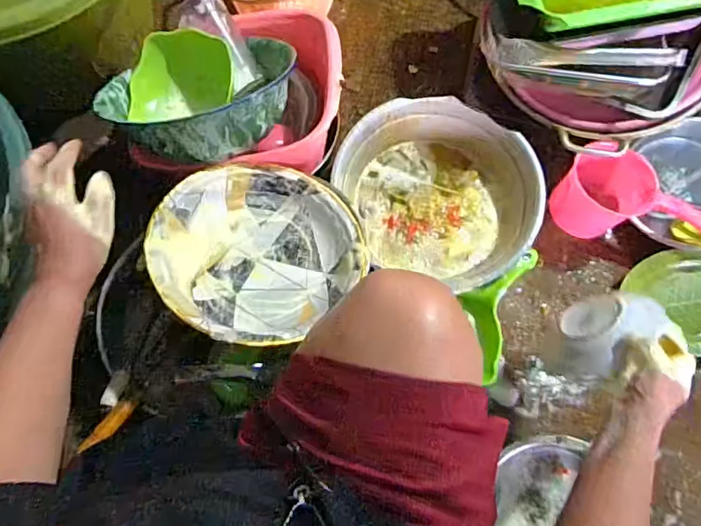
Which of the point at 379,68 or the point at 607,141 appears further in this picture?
the point at 379,68

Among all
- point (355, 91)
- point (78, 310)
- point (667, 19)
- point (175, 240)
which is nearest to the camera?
point (78, 310)

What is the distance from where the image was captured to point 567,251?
907 millimetres

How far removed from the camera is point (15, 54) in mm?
742

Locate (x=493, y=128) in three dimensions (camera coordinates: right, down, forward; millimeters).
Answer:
(242, -227, 858)

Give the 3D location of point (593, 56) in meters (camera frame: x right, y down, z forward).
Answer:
(0.381, -0.324, 0.795)

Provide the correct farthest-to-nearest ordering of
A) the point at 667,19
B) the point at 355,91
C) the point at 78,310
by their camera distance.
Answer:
the point at 355,91, the point at 667,19, the point at 78,310

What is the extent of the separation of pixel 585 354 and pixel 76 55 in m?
0.864

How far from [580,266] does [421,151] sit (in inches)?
13.93

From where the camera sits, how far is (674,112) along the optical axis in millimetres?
850

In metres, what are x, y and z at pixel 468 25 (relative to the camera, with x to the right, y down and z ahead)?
(0.239, -0.480, 1.024)

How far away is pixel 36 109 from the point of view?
789mm

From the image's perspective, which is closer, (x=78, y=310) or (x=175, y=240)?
(x=78, y=310)

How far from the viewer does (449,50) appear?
1.017 meters

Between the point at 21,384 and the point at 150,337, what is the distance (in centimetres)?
35.4

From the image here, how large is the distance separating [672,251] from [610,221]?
10.8cm

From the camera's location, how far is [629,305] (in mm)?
625

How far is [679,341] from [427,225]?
1.364ft

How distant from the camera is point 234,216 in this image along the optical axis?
717 millimetres

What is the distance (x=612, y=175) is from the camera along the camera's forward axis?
2.944 ft

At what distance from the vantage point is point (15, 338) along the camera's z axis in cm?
42.0

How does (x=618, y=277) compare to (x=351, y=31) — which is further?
(x=351, y=31)

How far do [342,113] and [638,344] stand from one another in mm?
645
